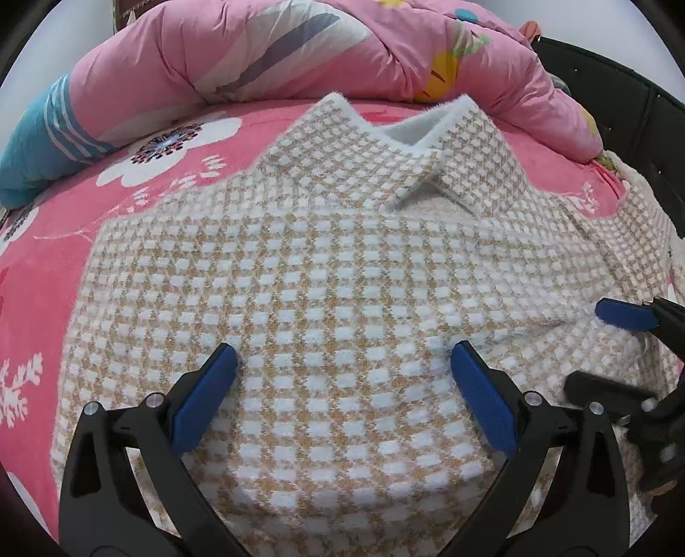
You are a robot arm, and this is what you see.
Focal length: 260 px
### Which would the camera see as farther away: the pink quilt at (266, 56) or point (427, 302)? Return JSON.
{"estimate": "pink quilt at (266, 56)"}

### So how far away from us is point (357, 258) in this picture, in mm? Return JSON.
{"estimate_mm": 141}

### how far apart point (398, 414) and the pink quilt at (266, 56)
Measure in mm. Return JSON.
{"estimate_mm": 482}

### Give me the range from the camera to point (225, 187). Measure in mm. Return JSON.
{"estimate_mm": 184}

